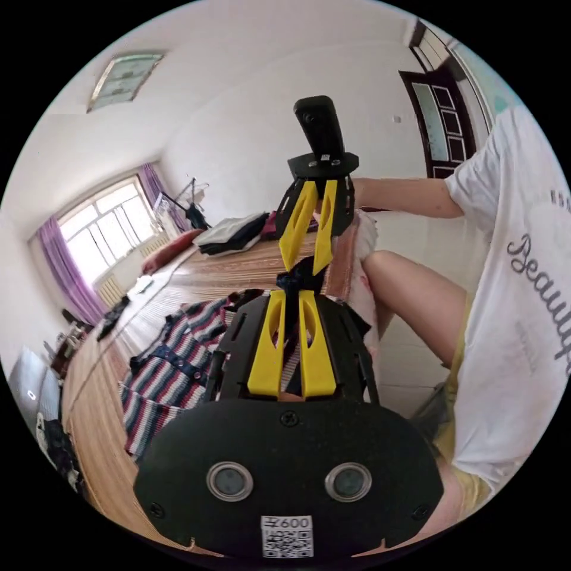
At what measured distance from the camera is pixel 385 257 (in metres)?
0.609

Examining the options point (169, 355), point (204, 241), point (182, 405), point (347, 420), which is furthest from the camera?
point (204, 241)

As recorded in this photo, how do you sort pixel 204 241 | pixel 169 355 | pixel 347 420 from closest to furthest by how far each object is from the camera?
pixel 347 420
pixel 169 355
pixel 204 241

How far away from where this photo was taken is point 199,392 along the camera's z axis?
407mm

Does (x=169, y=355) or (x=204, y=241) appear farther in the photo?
(x=204, y=241)

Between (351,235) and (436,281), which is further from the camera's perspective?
(351,235)

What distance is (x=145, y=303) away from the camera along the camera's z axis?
3.671 feet

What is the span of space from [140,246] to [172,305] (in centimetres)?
486.1

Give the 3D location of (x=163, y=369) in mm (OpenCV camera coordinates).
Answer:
(-494, 317, 515)

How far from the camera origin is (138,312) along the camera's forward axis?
104.2 centimetres

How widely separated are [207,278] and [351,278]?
0.839 meters

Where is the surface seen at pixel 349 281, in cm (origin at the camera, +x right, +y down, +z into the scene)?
(23.1, -3.4, 59.8)

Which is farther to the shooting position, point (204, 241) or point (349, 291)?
point (204, 241)

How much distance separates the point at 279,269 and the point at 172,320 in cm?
63.1

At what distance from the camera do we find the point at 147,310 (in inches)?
39.58

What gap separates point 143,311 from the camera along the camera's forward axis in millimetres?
1006

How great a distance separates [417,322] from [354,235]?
51.4 centimetres

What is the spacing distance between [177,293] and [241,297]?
61.7 cm

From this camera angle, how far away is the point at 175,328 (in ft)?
2.306

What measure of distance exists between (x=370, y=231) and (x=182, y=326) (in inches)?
46.17

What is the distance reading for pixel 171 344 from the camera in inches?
24.56

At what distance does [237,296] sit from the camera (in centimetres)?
72.1

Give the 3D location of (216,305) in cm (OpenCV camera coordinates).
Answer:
(-32.8, 7.0, 72.9)
